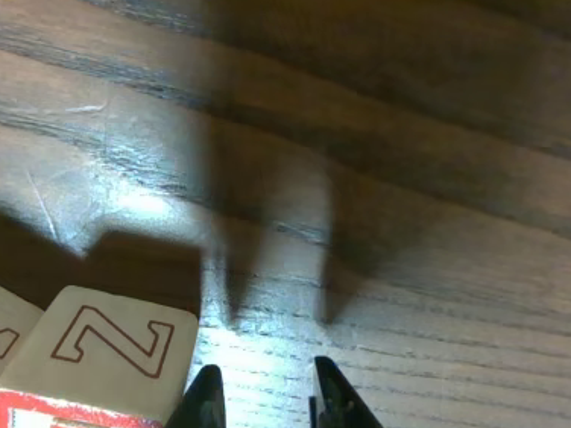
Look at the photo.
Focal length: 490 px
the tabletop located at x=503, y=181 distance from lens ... 9.3 centimetres
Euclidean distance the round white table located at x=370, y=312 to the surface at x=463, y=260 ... Not visible
